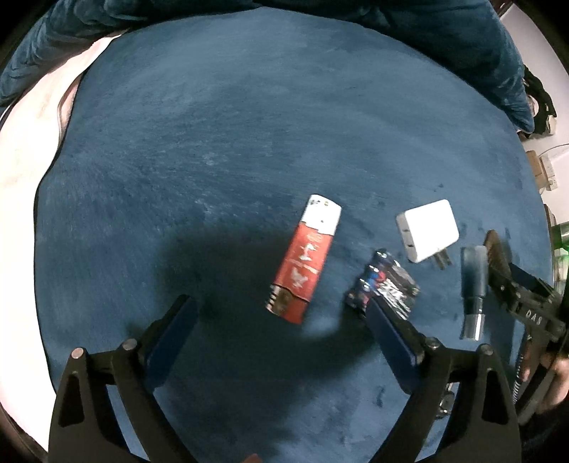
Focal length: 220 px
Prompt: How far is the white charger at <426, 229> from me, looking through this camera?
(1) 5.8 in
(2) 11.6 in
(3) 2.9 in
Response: (1)

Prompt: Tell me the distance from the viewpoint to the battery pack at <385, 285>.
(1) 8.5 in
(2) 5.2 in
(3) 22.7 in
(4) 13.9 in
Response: (2)

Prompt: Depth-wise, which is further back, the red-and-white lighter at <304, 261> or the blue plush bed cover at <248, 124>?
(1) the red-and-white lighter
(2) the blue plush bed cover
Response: (2)

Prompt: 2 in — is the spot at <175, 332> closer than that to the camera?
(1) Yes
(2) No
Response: (2)

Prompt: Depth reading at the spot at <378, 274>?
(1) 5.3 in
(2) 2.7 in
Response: (1)

